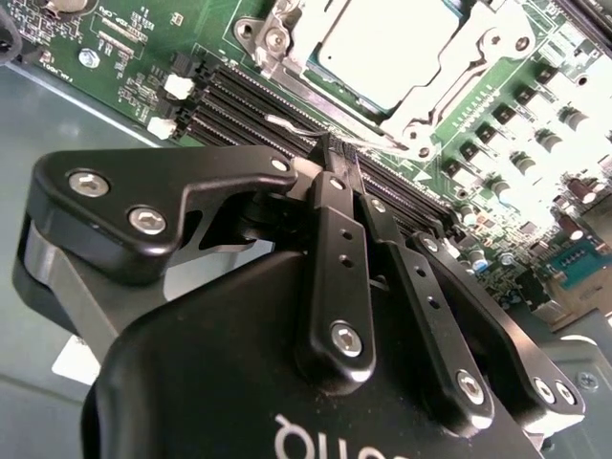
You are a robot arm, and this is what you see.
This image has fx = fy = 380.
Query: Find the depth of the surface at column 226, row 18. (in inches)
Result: About 6.0 in from the camera.
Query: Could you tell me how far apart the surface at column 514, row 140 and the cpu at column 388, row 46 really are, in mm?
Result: My estimate is 75 mm.
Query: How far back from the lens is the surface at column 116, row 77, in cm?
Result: 16.8 cm from the camera.
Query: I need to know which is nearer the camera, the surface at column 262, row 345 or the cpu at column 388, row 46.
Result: The surface at column 262, row 345 is closest.
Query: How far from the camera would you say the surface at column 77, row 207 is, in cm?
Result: Estimated at 6.8 cm.
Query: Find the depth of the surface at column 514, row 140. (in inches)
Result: 6.8 in.
